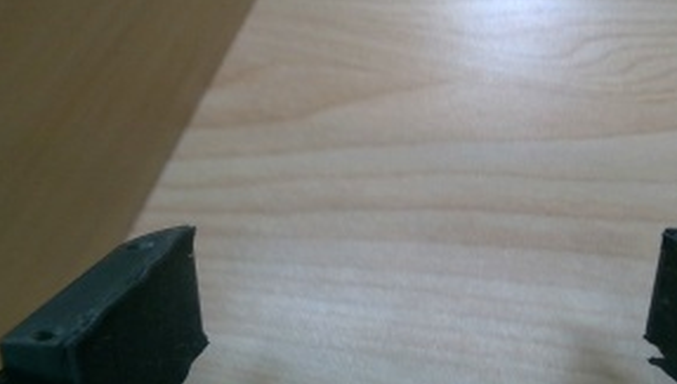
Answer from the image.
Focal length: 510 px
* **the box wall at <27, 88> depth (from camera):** 101mm
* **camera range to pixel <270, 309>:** 120mm
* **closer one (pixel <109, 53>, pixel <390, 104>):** Pixel <109, 53>
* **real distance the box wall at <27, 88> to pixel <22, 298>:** 41mm
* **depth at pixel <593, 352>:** 105mm
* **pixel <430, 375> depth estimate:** 107mm
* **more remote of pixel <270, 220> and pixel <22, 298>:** Pixel <270, 220>
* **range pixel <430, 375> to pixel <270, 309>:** 40mm
